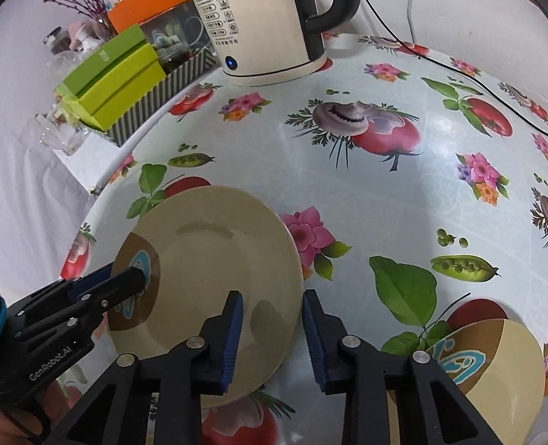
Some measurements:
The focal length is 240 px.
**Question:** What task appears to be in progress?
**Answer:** Handling dishes on a table

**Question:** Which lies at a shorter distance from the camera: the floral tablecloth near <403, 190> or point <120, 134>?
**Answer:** The floral tablecloth near <403, 190>

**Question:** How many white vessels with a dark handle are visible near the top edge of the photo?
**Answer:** There is one such vessel.

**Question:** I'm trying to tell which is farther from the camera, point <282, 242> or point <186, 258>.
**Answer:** Point <186, 258>

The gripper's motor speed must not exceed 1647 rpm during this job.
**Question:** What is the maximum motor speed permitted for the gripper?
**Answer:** The maximum permitted motor speed is 1647 rpm.

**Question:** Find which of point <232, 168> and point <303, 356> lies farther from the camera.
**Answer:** Point <232, 168>

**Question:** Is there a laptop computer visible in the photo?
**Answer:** No, there is not.

